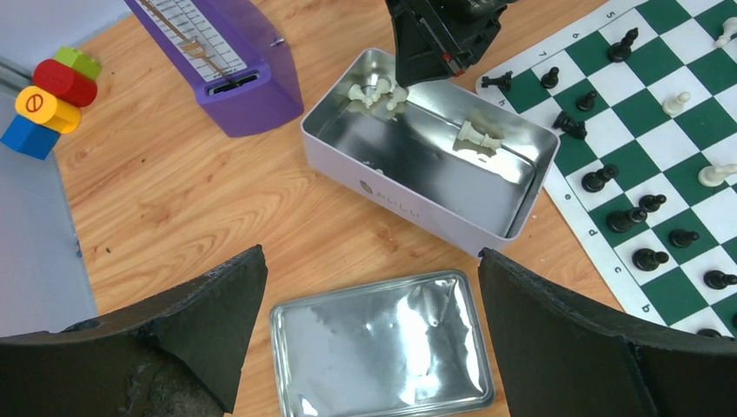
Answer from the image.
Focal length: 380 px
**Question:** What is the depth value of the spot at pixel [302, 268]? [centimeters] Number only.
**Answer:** 37.7

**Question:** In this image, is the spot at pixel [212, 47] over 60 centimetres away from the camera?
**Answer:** No

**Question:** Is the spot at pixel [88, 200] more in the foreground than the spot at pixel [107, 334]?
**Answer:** No

